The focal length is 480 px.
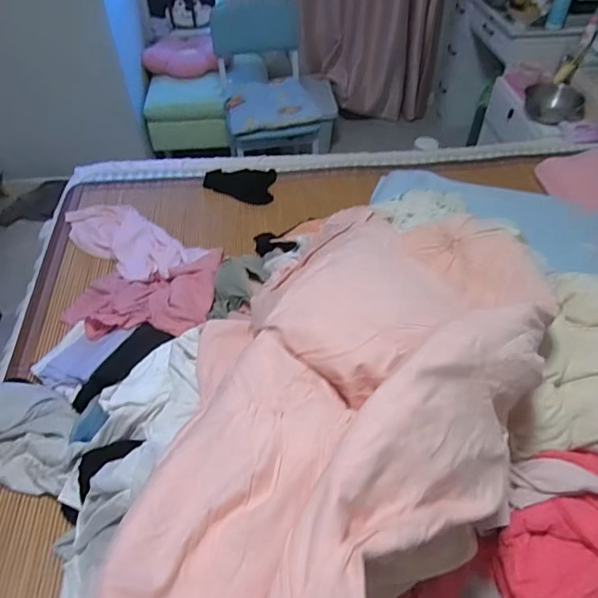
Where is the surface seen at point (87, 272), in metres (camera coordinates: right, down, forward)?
(-0.593, -0.074, 1.360)

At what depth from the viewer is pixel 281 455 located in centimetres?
61.1

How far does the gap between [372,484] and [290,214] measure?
45.08 inches

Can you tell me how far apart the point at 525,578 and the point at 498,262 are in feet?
1.93

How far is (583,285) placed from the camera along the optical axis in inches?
42.45

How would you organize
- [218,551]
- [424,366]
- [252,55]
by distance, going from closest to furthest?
[218,551] < [424,366] < [252,55]

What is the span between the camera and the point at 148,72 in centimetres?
251.1

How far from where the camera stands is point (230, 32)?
2.32m

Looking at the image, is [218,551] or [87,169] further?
[87,169]

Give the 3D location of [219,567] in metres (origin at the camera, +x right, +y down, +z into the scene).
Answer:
(-0.086, 0.292, 0.524)

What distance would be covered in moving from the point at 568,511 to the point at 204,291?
0.88 meters

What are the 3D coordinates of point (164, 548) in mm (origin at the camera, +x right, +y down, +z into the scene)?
(-146, 270, 523)

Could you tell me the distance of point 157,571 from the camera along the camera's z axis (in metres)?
0.50

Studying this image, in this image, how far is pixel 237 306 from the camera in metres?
1.17

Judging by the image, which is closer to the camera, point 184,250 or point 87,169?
point 184,250

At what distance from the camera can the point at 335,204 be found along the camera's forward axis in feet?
5.30

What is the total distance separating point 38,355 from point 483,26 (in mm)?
2527

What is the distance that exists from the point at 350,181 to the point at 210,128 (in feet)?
3.88

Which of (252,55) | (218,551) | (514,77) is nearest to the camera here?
(218,551)

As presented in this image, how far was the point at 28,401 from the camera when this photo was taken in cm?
106.2

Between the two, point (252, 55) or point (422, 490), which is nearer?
point (422, 490)

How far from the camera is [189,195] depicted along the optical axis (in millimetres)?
1623

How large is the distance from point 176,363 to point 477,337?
1.964 feet
